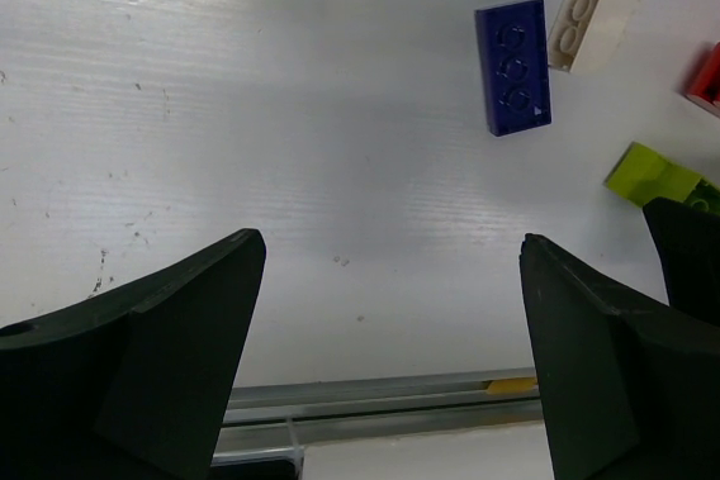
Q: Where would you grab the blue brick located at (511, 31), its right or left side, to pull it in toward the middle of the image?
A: left
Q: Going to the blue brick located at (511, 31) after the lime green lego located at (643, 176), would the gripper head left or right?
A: left
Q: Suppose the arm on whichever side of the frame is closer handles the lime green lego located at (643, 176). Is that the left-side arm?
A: no
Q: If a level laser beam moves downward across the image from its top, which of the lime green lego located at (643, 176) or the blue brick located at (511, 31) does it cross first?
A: the blue brick
